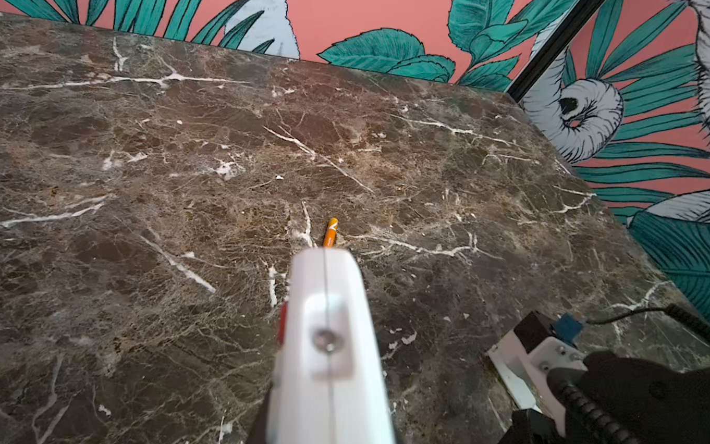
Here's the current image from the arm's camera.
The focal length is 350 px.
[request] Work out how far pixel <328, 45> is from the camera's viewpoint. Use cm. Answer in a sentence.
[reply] The z-distance from the camera to pixel <328, 45> is 63.5 centimetres.
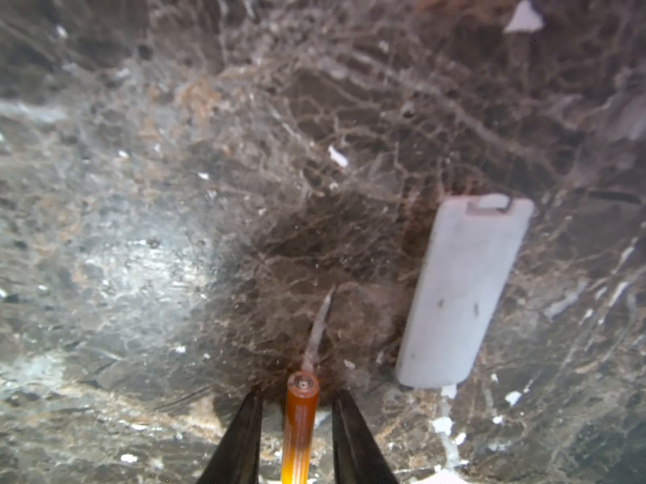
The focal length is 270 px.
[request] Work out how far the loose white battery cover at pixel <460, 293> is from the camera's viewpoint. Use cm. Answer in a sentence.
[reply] The z-distance from the camera to the loose white battery cover at pixel <460, 293> is 8.0 centimetres.
